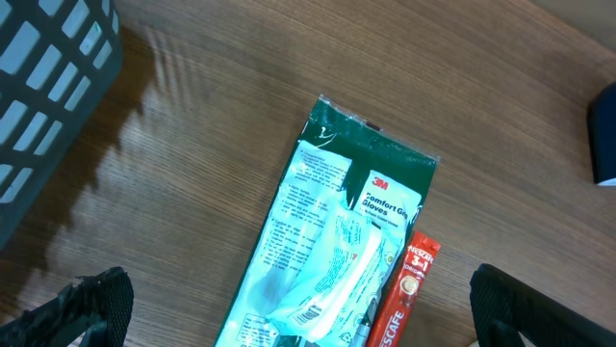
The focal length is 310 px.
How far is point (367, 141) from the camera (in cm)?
29.9
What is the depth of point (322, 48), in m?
0.321
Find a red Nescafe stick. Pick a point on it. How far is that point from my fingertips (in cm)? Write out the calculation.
Where the fingertips would meet: at (305, 284), depth ≈ 9.5 cm
Red Nescafe stick: at (388, 327), depth ≈ 28.4 cm
Ahead = object depth - fingertip depth = 28.4 - 9.5 = 18.9 cm
Right of the fingertips ≈ 7.4 cm
Down from the fingertips ≈ 10.6 cm
Distance = √(ahead² + right² + down²) = √(18.9² + 7.4² + 10.6²) = 22.9 cm
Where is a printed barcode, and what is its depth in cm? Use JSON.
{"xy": [313, 312], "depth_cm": 24.0}
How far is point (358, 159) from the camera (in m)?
0.295
